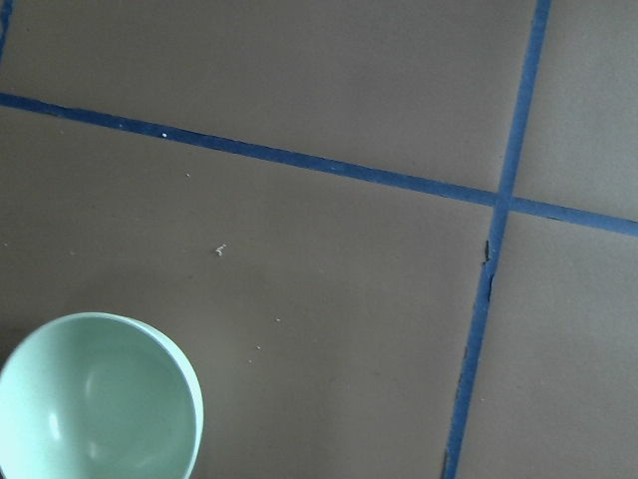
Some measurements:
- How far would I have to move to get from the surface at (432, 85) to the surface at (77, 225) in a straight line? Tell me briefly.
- Estimated: 28.4 centimeters.
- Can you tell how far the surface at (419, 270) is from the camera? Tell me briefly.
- The camera is 33.0 centimeters from the surface at (419, 270).
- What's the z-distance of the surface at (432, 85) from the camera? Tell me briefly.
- Estimated at 33.3 centimeters.
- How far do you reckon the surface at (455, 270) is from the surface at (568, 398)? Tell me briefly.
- It's about 11.7 centimeters.
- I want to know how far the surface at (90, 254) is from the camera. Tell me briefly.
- The camera is 34.8 centimeters from the surface at (90, 254).
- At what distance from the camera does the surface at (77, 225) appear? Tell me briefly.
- Depth: 35.0 centimeters.
